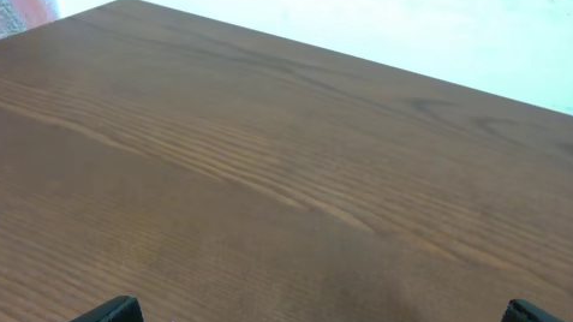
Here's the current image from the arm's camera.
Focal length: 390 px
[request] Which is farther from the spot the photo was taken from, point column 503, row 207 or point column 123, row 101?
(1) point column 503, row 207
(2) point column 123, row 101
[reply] 2
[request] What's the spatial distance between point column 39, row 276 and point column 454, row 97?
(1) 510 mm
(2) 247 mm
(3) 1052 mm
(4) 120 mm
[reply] 1
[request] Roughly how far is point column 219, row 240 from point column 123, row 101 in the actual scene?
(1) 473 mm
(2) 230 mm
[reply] 2
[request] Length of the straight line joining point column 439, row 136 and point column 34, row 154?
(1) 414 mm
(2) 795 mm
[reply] 1
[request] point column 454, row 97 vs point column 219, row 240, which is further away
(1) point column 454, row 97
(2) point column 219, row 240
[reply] 1
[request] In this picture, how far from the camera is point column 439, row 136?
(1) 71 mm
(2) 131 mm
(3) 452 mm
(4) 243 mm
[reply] 3
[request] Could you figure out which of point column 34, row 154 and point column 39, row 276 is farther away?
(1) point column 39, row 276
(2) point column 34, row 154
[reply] 2
